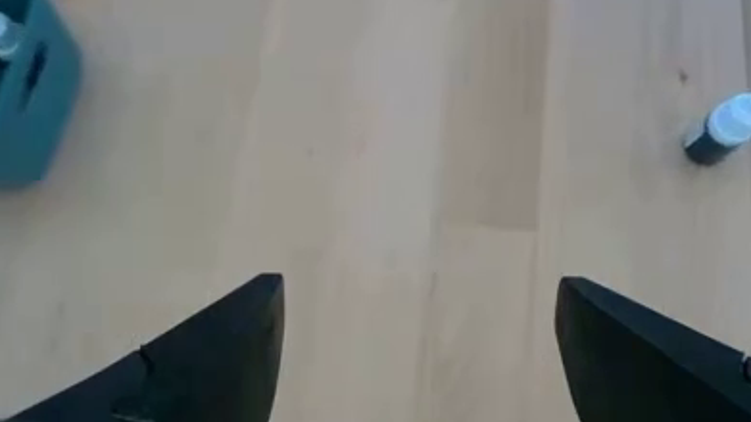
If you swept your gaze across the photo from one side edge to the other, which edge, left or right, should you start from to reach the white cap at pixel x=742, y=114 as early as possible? right
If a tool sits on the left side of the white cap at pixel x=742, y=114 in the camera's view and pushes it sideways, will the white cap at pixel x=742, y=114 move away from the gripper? yes
